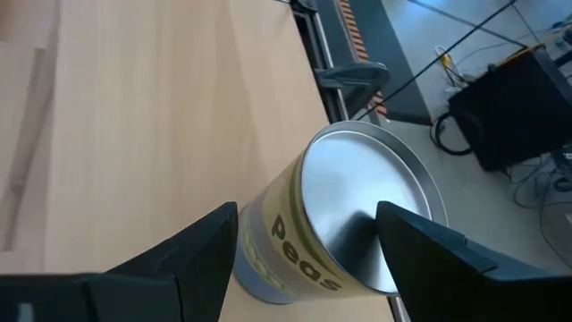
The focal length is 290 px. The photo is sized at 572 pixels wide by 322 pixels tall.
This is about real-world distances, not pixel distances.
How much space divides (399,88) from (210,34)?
195.9 cm

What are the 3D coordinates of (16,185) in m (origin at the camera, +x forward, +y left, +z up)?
(0.182, 0.170, -0.014)

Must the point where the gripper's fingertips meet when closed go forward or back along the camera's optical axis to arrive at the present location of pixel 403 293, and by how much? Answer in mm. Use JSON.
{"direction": "back", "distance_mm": 22}

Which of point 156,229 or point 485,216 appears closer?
point 156,229

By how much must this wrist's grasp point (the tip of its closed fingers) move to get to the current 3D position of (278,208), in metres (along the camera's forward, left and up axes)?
(0.006, 0.013, 0.000)

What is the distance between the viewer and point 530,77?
1.675 meters

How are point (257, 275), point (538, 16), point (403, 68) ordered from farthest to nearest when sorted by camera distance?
point (538, 16) → point (403, 68) → point (257, 275)

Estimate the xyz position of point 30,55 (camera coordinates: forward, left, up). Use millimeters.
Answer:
(221, 196, 83)

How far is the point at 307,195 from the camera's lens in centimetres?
10.0

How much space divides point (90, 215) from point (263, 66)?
6.85 inches

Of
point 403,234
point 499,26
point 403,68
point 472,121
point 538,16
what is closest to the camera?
point 403,234

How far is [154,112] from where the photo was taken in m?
0.195

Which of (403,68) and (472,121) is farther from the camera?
(403,68)

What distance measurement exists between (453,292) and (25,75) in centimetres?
29.0

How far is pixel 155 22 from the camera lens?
0.745 ft

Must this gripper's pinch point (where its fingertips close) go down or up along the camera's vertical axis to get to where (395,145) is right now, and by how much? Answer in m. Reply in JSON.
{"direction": "up", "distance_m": 0.026}

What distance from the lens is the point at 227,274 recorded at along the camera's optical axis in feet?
0.291

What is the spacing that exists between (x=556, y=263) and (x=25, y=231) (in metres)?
2.680

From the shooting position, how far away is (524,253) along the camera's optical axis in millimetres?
1799

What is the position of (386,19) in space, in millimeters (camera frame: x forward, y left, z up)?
(2312, -827, 1155)

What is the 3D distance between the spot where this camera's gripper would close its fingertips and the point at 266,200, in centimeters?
2.6

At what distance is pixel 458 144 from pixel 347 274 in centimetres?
223.5

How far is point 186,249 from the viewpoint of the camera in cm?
6.8

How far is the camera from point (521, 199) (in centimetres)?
203.5

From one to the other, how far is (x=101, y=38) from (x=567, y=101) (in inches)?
86.13

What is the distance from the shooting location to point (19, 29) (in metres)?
0.227
